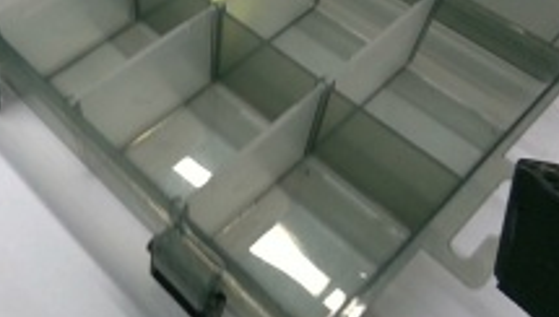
Range to point (81, 305)?
17.3 cm
I need to know which of point (105, 253) and point (198, 102) is farther from the camera.
point (198, 102)
Work out how far point (399, 172) is from the camera's viewpoint.
18.3 cm
Estimate the distance from the camera to point (45, 180).
19.4 cm
How far is point (427, 211) from me, looking through this camera?
18.6 cm
In this picture, how far from the camera is point (399, 89)?
23.5 cm
Let me check the distance from point (45, 180) to point (81, 305).
4.9 cm
distance from point (198, 102) to point (399, 172)?
8.2 cm
